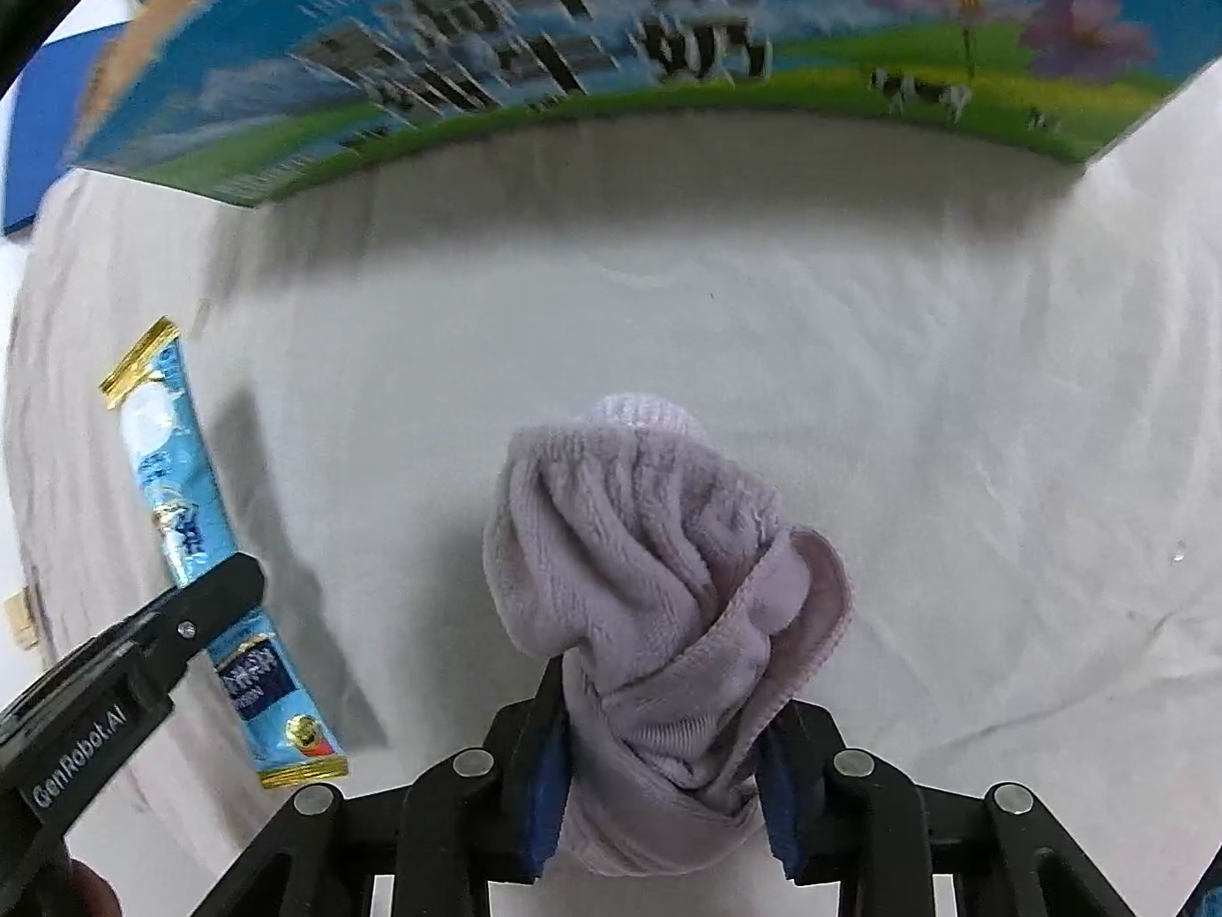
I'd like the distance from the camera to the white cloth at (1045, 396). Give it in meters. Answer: 0.135 meters
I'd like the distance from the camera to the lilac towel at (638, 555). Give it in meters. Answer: 0.079 meters
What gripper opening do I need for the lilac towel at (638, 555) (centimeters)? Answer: 4.9 centimeters
